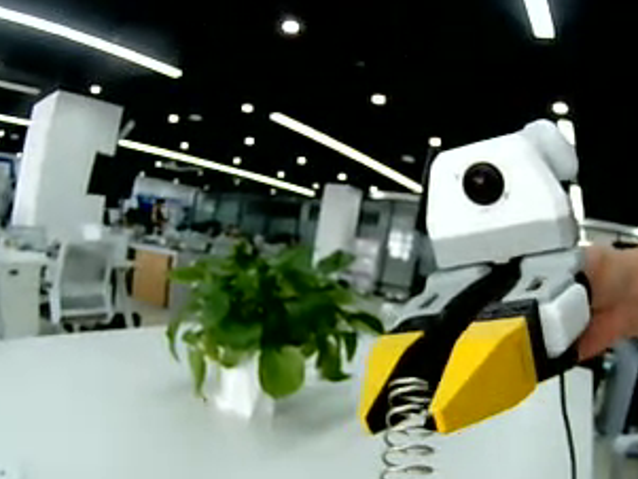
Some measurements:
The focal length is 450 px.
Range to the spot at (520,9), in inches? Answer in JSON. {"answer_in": 100.8}
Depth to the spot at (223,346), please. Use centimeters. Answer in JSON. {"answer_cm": 69.3}
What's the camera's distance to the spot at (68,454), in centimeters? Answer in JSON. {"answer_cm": 47.9}
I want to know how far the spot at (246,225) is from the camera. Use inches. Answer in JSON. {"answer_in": 232.6}
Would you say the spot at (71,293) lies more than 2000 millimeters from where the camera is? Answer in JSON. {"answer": true}
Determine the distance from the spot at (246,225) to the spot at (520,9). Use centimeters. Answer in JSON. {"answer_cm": 426.0}
